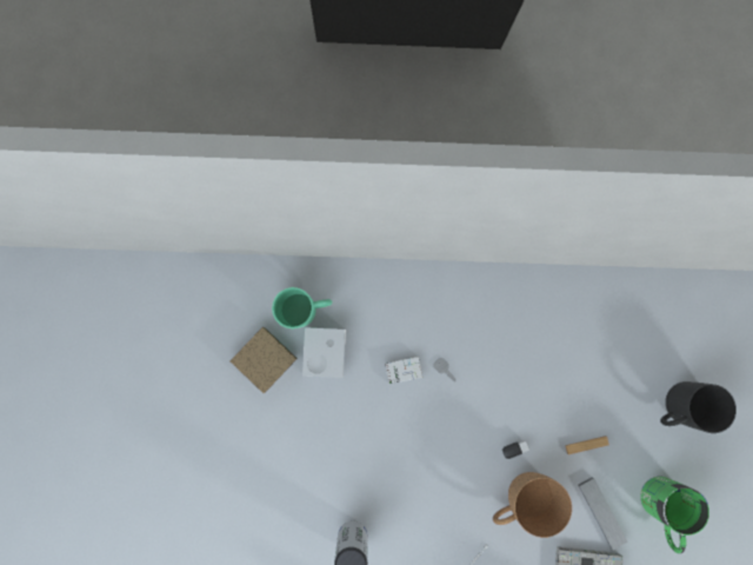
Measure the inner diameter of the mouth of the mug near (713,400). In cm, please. 7.9
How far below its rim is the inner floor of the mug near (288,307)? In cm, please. 8.0
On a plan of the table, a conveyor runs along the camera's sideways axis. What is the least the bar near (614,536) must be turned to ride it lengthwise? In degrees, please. 63
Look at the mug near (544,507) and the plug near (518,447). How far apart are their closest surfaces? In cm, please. 3.2
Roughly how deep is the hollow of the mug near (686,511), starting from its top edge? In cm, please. 7.8
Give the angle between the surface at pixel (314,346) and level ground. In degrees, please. 1
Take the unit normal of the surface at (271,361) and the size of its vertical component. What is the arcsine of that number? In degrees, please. 90
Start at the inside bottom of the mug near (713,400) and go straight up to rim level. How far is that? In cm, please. 7.6
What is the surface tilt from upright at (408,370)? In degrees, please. 90
